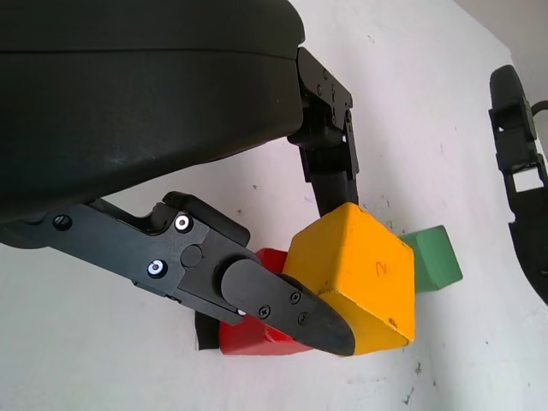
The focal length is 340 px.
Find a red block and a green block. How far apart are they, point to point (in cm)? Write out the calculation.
Red block: at (252, 337), depth ≈ 16.4 cm
Green block: at (437, 265), depth ≈ 26.4 cm
Gap across the image ≈ 14.1 cm
Depth gap = 26.4 - 16.4 = 10.0 cm
Distance = √(gap across the image² + depth gap²) = √(14.1² + 10.0²) = 17.3 cm
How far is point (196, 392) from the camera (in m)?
0.178
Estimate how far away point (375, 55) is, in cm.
41.5
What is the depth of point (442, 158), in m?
0.440
